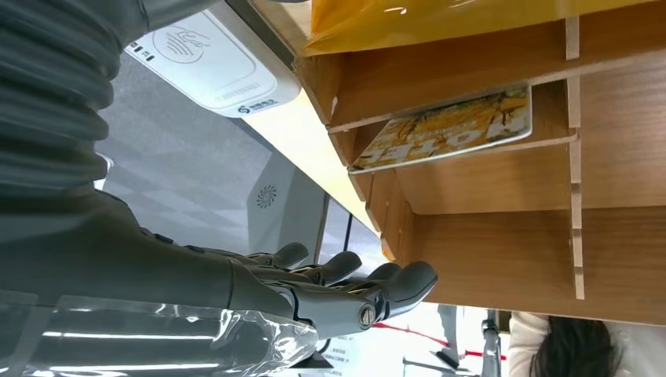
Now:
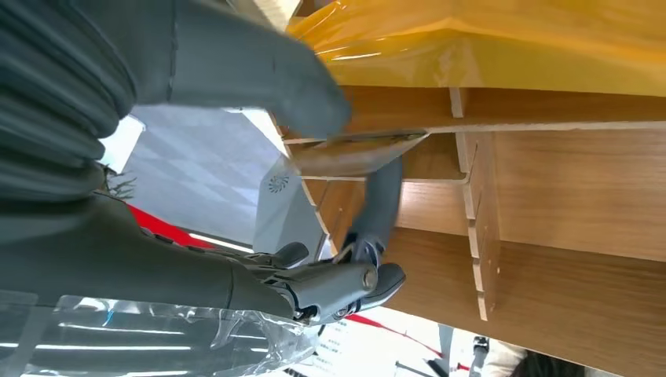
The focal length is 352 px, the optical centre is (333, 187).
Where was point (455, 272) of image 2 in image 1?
[528, 252]
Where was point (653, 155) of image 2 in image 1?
out of view
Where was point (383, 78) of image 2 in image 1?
[474, 24]
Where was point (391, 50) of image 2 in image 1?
out of view
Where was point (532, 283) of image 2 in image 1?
[620, 249]
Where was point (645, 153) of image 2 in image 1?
out of view
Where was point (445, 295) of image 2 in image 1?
[520, 279]
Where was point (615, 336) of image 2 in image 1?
out of view
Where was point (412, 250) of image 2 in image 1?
[468, 236]
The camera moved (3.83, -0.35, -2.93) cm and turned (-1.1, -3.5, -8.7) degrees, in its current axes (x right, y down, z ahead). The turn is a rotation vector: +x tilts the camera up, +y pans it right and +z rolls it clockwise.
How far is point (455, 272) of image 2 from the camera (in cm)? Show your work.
Same point in image 1: (528, 252)
Lens distortion: small
Corrected for the turn = (528, 252) rotated by (1.1, 3.5, 8.7) degrees = (544, 279)
Disparity in x = 544 − 455 = 89 px
Pixels from centre = 544 − 333 = 211 px
Depth = (focal length × move right − pixels from centre × move ahead) / disparity = (352 × 3.83 − 211 × (-2.93)) / 89 = (1348.16 − (-618.23)) / 89 = 1966.39 / 89 = 22.1 cm
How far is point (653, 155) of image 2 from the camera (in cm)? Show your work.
Same point in image 1: out of view, so can't triangulate
Depth ≈ 14.7 cm
